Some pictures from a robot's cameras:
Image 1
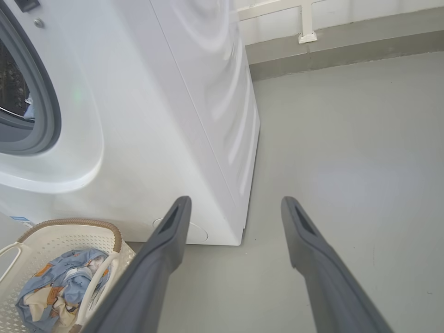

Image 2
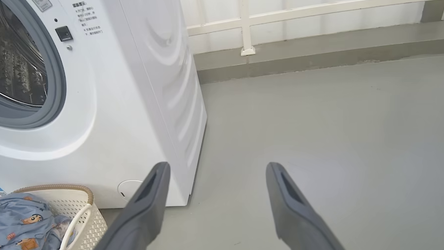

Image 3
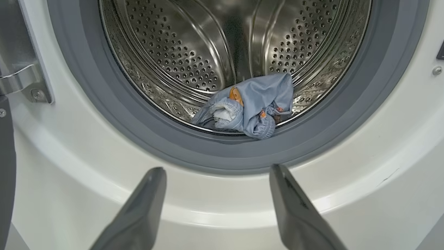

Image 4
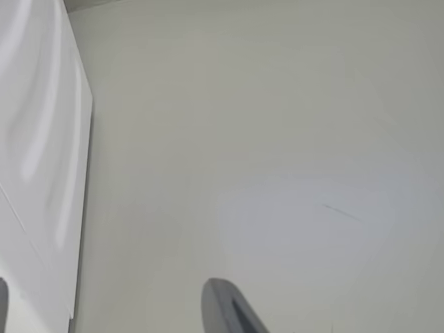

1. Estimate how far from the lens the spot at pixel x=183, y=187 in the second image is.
57.3 centimetres
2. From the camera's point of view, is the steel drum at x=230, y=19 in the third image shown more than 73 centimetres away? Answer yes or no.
No
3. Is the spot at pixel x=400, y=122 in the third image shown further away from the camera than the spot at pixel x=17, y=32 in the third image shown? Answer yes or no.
Yes
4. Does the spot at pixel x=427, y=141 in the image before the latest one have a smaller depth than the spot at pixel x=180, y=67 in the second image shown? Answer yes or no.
Yes
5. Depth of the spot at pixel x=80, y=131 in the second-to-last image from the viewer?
28.2 centimetres
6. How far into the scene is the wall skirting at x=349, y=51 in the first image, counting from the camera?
76.1 centimetres
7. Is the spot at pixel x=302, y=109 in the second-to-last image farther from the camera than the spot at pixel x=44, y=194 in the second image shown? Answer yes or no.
No
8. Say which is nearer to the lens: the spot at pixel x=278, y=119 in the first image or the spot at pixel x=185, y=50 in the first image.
The spot at pixel x=185, y=50 in the first image
